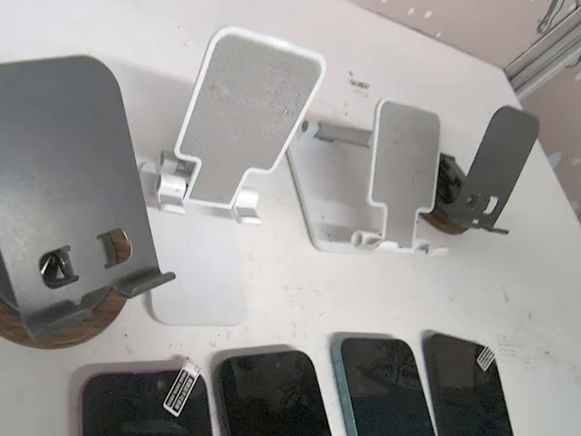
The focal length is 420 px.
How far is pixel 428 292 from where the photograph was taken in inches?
15.94

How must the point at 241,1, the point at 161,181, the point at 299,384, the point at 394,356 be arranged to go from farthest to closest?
the point at 241,1 > the point at 394,356 > the point at 299,384 > the point at 161,181

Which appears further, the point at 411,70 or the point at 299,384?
the point at 411,70

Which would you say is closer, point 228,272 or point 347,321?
point 228,272

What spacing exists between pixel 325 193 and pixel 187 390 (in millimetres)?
207

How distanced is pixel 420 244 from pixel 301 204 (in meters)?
0.09

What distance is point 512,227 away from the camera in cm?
54.7

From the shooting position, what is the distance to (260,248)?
1.039ft

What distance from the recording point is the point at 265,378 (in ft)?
0.84

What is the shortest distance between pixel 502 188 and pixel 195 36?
31.3cm

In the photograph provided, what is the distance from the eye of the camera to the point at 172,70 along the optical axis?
0.36 meters

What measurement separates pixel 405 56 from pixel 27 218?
55.1cm

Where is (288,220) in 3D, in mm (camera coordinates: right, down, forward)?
(-4, 3, 348)

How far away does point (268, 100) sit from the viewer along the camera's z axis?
0.765ft

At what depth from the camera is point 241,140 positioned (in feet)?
0.79

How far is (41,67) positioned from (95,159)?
3.9cm

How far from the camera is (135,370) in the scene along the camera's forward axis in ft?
0.72

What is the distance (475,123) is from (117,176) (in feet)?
1.78

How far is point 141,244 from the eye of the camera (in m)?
0.20

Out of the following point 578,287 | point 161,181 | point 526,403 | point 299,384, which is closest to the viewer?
point 161,181

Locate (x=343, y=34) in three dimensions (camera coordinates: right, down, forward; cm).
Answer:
(5.3, -19.6, 54.9)

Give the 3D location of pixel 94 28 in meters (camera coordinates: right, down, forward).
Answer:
(-0.156, -0.140, 0.327)

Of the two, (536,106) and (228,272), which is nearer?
(228,272)
